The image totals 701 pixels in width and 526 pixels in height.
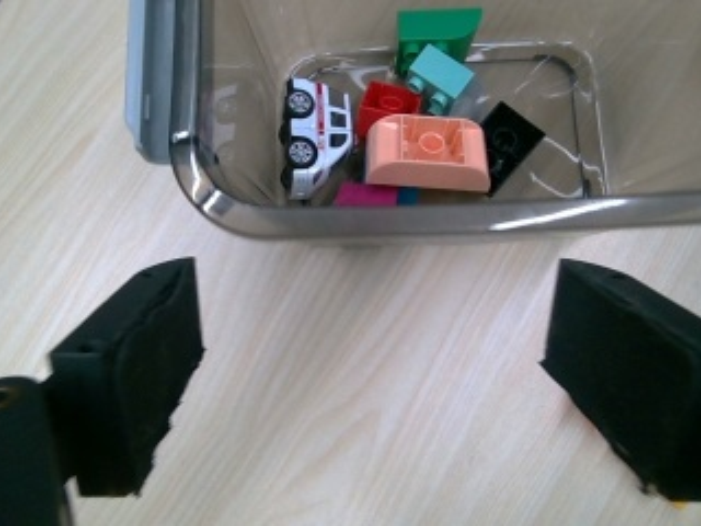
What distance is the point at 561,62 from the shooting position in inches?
11.83

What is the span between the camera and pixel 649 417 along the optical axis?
2.92 inches

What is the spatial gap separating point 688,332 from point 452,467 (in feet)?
0.739

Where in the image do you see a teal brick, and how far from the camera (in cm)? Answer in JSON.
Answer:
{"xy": [439, 75], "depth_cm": 26.4}

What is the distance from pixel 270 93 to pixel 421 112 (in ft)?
0.298

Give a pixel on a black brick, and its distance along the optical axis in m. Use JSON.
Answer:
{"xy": [509, 136], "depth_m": 0.267}

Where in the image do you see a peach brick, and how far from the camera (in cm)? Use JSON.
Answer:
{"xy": [428, 154], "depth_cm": 23.9}

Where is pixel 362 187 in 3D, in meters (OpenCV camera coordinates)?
(0.006, -0.041, 0.259)

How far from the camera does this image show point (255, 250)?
0.289m

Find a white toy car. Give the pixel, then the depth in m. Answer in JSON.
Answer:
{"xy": [314, 134], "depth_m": 0.253}

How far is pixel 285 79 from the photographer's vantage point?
30.0cm

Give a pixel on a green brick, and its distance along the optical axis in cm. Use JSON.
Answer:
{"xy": [439, 31], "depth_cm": 26.9}

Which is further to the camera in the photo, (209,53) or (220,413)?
(220,413)

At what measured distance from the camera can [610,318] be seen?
3.25 inches

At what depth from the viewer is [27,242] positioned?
0.292 meters

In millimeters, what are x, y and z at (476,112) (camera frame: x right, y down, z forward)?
(78, -93, 296)

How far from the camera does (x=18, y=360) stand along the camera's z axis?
28.1cm

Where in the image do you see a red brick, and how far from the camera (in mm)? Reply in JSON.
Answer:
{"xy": [388, 104], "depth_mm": 267}

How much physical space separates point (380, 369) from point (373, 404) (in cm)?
2.0

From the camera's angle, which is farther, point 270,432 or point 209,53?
point 270,432

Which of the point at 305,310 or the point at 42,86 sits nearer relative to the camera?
the point at 305,310

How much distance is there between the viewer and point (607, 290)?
8.4cm

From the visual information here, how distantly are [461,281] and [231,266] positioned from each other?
138mm
